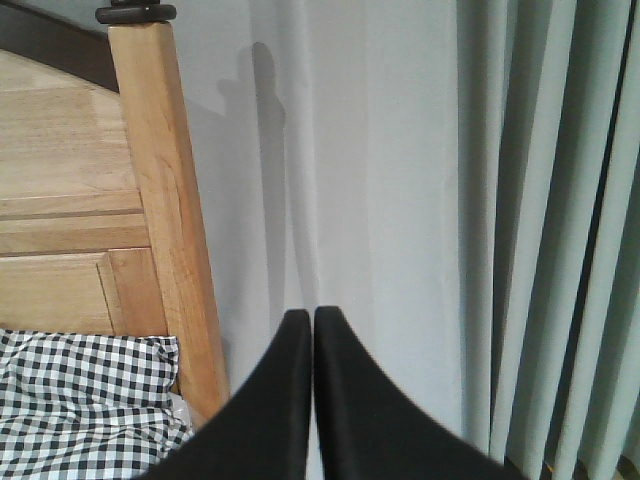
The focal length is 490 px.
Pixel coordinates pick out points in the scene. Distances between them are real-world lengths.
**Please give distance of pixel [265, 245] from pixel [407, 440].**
They're about 75.8 centimetres apart.

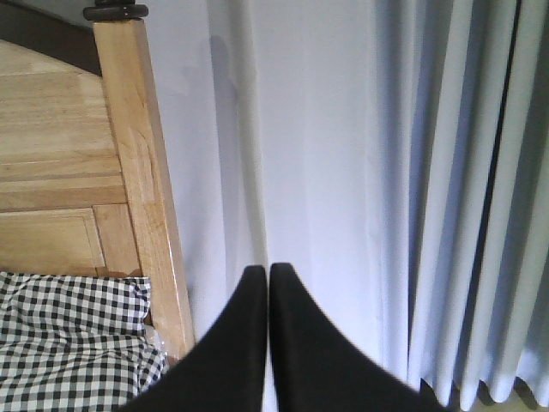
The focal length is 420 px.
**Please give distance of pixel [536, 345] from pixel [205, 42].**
They're about 108.5 centimetres apart.

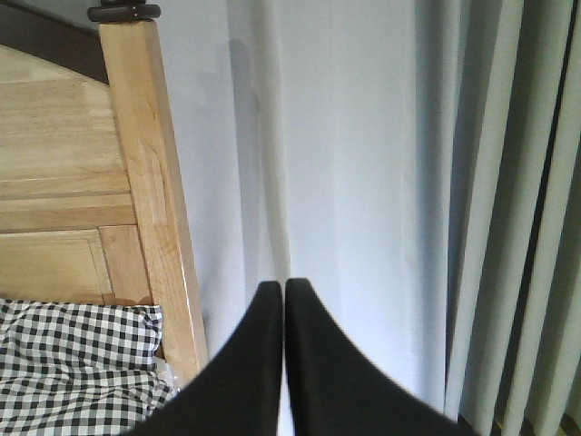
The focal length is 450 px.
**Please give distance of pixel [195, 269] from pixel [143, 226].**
They're about 17.1 centimetres apart.

